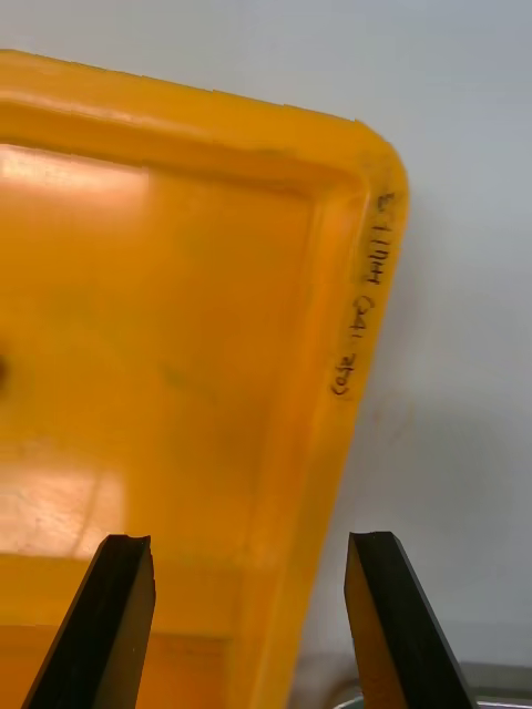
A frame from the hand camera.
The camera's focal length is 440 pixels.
Along the viewing direction, how far away is the point at x=495, y=245? Tell me briefly.

The camera depth at the point at x=495, y=245 is 223 mm.

Which one is farther, camera-wise: the point at x=464, y=664 or the point at x=39, y=83? Use a full sentence.

Checking the point at x=464, y=664 against the point at x=39, y=83, the farther from the camera turns out to be the point at x=464, y=664.

Say the depth of the point at x=204, y=166. Use a full sentence.

The camera sees the point at x=204, y=166 at a depth of 190 mm.

Find out if the point at x=91, y=348 is farther than 400 mm from the camera

nope

How far is the point at x=361, y=23 from where the picture was taken? Use a full sentence.

Looking through the camera, the point at x=361, y=23 is about 192 mm away.

What distance separates the point at x=306, y=632 from the camera? Use a full sentence.

The estimated depth of the point at x=306, y=632 from the camera is 280 mm.

